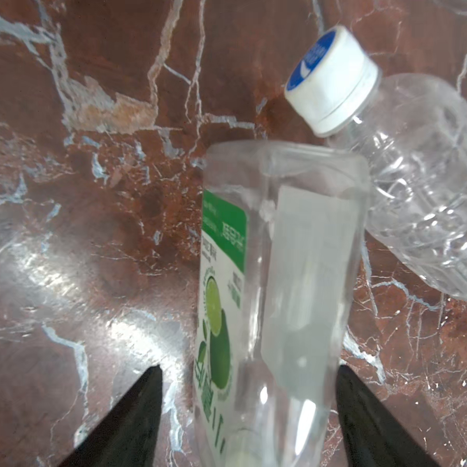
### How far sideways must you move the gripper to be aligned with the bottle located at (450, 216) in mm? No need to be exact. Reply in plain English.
I'd say 86 millimetres right.

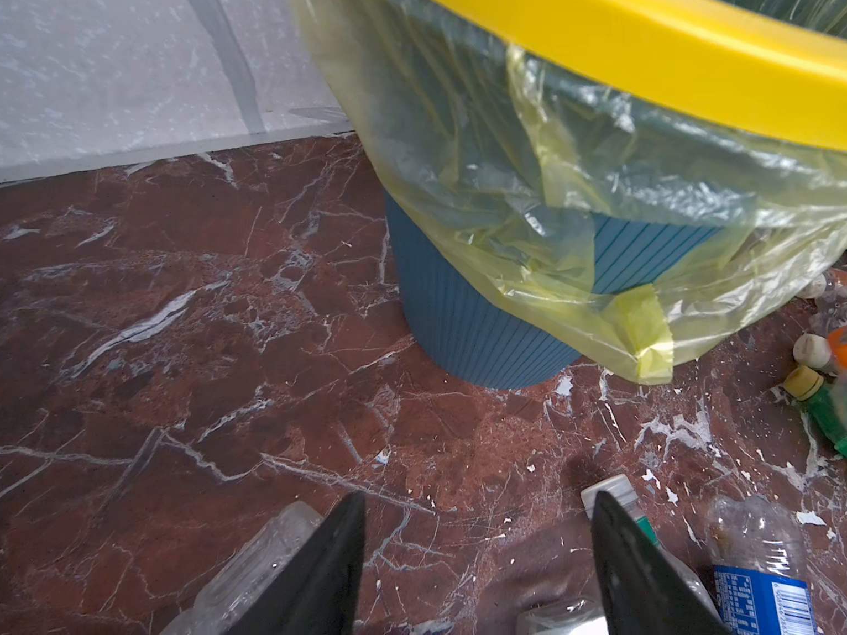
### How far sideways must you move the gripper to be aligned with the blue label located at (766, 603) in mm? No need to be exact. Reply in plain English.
I'd say 195 millimetres right.

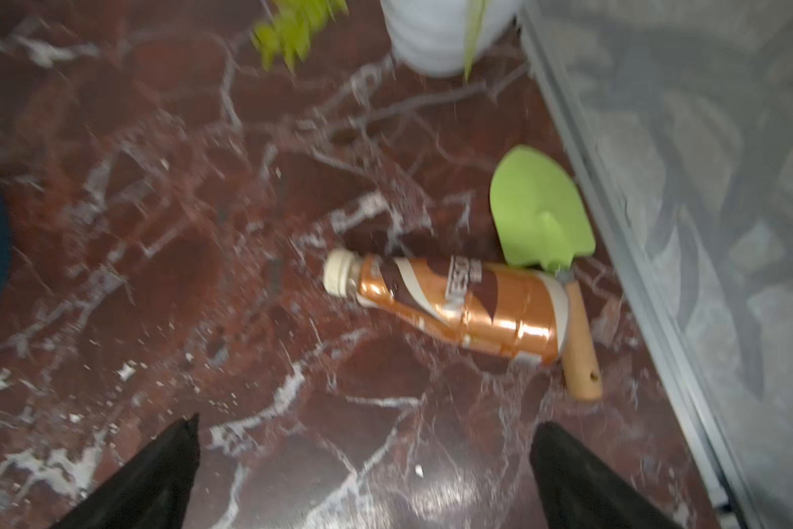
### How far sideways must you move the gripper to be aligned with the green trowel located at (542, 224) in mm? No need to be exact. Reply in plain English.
I'd say 143 millimetres right.

